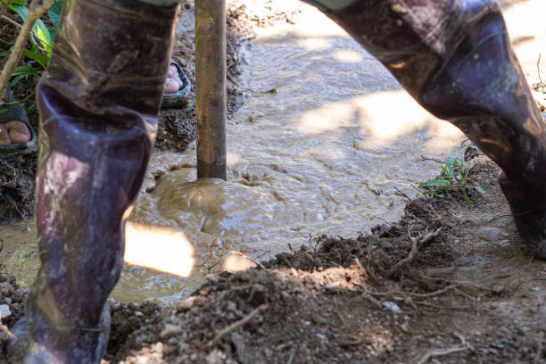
For the flip flop located at <179, 94> versus the green plant located at <450, 177>, closer to the camera is the green plant.
In camera coordinates, the green leaf located at <37, 28> has a depth of 1.53 metres.
The z-distance from the camera to the spot at <332, 308> is 1.06 metres.
The distance of the green plant located at <450, 177> from the green leaf located at <37, 28> is about 0.91 metres.
